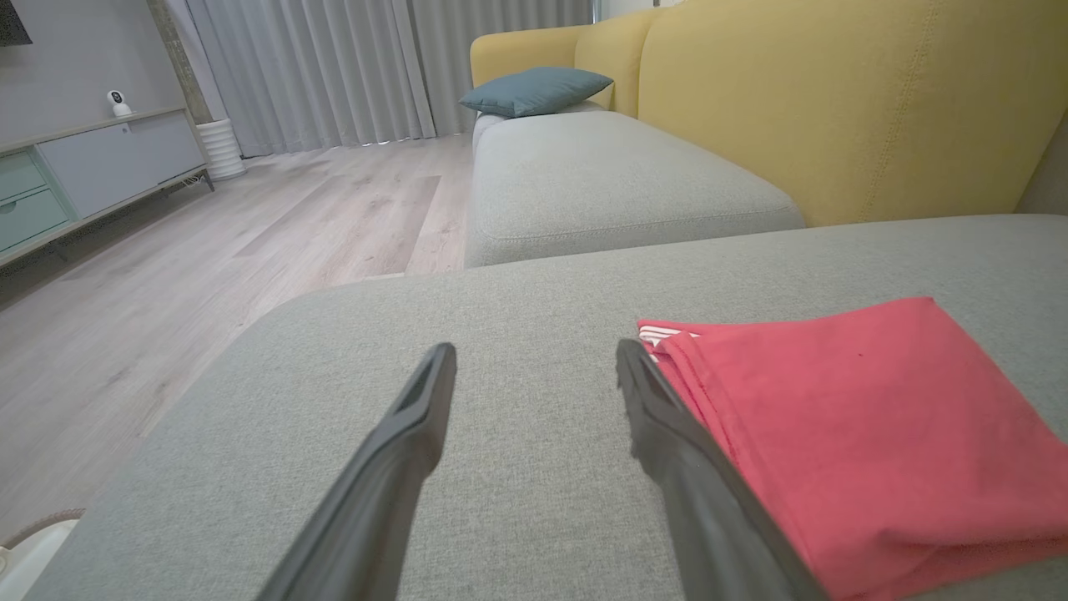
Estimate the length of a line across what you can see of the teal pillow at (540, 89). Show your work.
Physical span: about 65.7 cm
Opposite edges: (459, 100), (612, 81)
Span in pixels = sqrt((612 - 459)^2 + (100 - 81)^2) = 154 px
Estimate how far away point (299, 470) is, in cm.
24.8
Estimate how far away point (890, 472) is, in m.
0.17
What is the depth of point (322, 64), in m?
3.13
